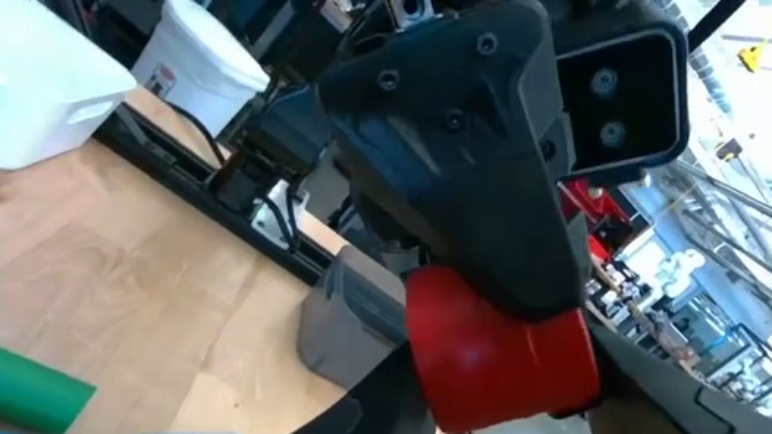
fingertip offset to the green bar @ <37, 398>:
0.232 m left, then 0.096 m down, then 0.112 m forward
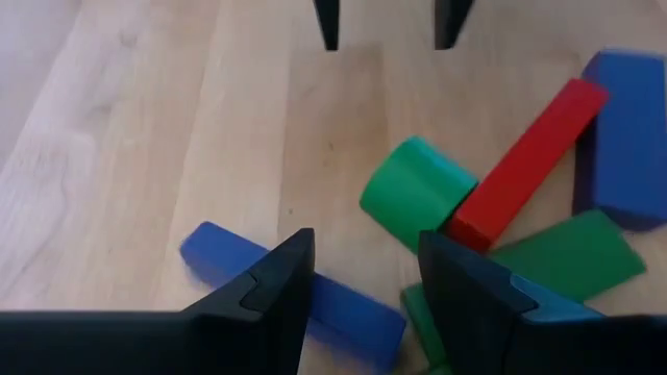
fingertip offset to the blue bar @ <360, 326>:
0.003 m left, then 0.014 m down, then 0.019 m back
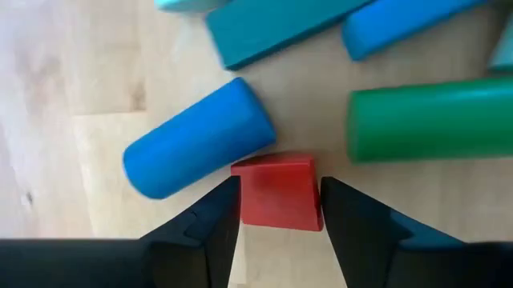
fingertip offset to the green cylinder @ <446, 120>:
0.054 m right, then 0.034 m up, then 0.011 m back
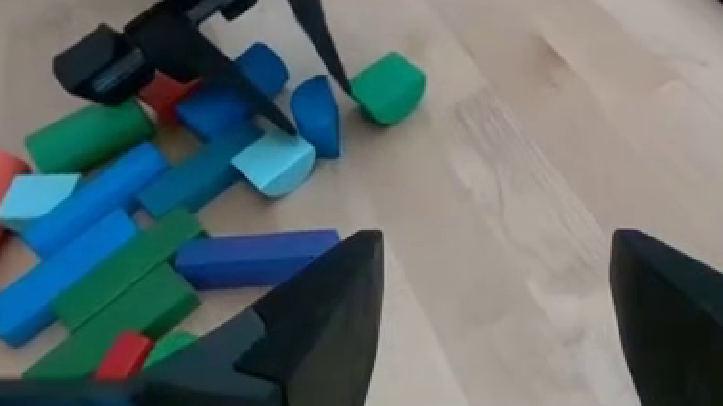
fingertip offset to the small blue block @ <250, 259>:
0.097 m left, then 0.091 m down, then 0.151 m forward
